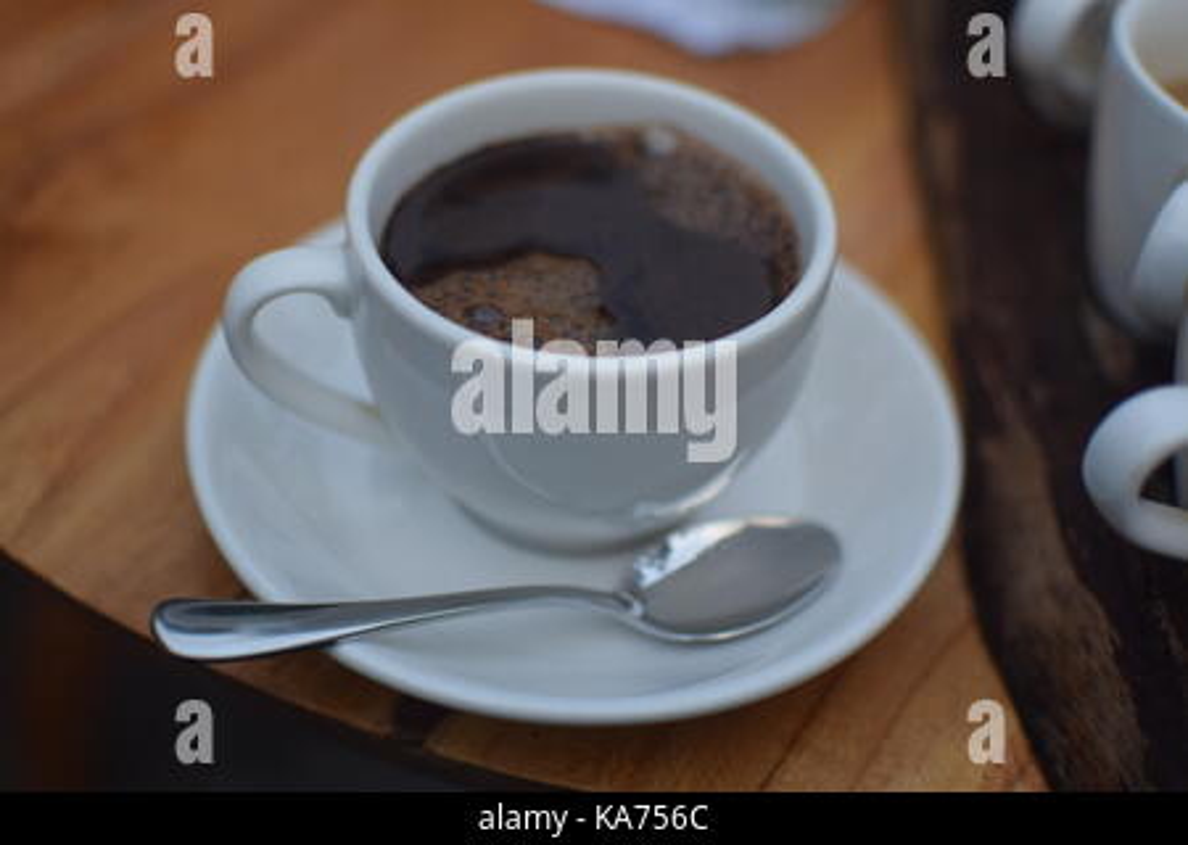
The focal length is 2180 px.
Operator: Can you estimate how long the spoon handle at (336,619) is, in inches? Answer in JSON.
Robot: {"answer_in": 3.2}
Operator: Can I get the width of the white saucer, in inches? Answer in JSON.
Robot: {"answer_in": 5.7}
Operator: Work out how long the cup rim at (553,360) is. Measure in inches. Answer in JSON.
Robot: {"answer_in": 3.5}
Operator: need width of the white coffee cup at (429,339)
Measure in inches. Answer in JSON.
Robot: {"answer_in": 4.4}
